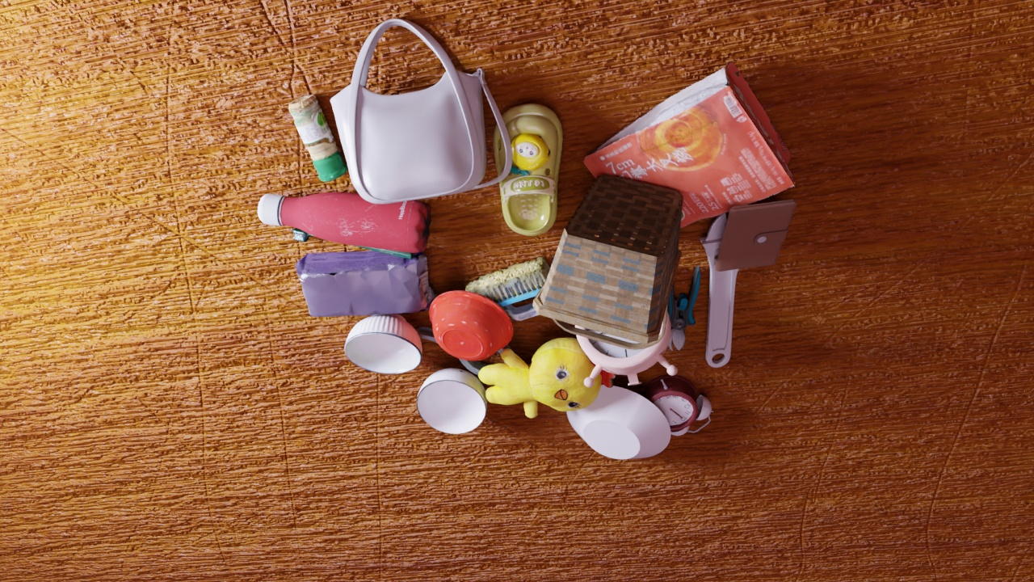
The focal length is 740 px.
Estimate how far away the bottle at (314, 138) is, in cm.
99.3
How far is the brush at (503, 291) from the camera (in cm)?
109.0
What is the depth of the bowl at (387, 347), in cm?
114.3
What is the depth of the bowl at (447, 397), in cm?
120.3
